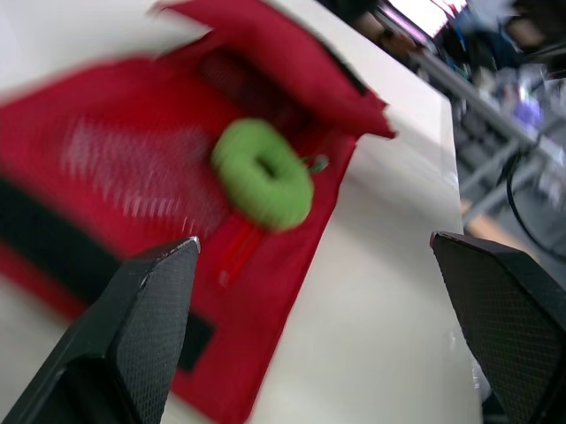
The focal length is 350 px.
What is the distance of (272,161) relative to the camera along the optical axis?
0.214m

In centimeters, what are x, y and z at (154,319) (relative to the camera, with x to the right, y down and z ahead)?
(-2.6, 2.1, 6.9)

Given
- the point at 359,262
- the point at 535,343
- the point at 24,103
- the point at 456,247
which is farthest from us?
the point at 359,262

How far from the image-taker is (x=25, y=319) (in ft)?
0.378

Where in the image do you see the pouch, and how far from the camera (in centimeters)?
[105,168], 15.8 centimeters

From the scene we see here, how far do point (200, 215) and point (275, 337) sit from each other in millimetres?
71

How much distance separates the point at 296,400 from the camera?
0.490 ft

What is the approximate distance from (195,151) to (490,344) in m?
0.172

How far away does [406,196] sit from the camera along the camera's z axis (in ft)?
1.067

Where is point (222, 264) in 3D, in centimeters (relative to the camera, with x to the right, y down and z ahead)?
(-3.0, 2.4, 16.7)

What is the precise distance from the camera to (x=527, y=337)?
63 millimetres

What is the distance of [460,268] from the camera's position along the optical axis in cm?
8.8

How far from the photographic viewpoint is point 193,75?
9.68 inches

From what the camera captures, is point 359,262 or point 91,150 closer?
point 91,150

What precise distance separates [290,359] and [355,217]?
0.129 m

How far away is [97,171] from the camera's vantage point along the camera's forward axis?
154 mm

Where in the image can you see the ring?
(262, 173)

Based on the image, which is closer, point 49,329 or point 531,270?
point 531,270

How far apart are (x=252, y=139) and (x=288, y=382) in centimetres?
13.4
